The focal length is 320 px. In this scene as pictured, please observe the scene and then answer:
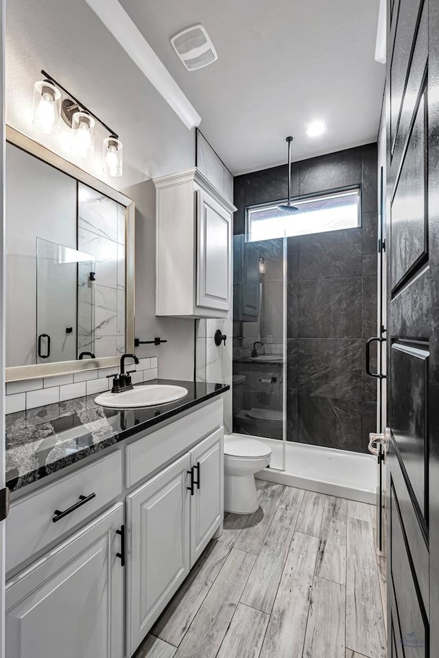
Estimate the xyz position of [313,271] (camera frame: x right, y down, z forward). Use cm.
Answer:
(93, -57, 311)

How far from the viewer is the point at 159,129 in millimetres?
2125

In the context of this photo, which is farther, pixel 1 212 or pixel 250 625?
pixel 250 625

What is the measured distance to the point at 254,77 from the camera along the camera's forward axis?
2123mm

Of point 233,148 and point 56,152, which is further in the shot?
point 233,148

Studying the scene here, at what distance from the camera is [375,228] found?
113 inches

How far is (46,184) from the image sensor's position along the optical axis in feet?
4.36

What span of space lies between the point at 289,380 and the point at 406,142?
2808mm

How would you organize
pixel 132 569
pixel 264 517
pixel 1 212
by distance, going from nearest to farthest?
pixel 1 212, pixel 132 569, pixel 264 517

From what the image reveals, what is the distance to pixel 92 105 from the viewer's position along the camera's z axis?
159 centimetres

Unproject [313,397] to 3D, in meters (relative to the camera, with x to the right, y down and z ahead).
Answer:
(0.93, 0.68, 3.11)

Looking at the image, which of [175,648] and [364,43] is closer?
[175,648]

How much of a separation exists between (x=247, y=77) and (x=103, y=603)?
2.84 metres

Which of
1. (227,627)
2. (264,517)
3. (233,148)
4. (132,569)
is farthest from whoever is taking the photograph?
(233,148)

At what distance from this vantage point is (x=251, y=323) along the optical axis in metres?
2.98

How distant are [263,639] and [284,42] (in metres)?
3.02

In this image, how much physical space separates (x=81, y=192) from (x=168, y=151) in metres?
0.98

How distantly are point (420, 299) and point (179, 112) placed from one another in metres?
2.49

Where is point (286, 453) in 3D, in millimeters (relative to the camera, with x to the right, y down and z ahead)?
(628, 1169, 2967)

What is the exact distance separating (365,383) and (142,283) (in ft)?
7.17

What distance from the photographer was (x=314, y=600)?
4.78ft

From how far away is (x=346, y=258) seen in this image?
2977 millimetres

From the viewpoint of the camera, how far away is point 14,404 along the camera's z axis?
121cm
